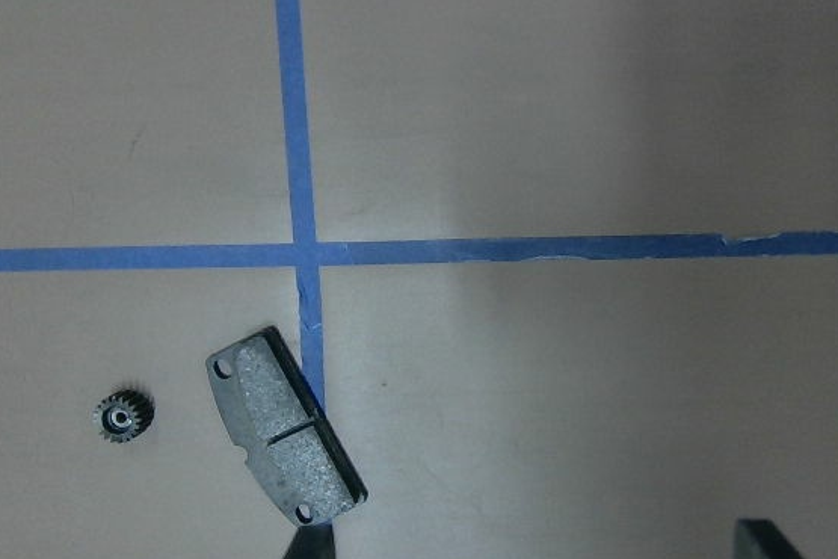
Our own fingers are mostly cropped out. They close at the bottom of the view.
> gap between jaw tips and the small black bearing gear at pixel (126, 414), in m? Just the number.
0.224
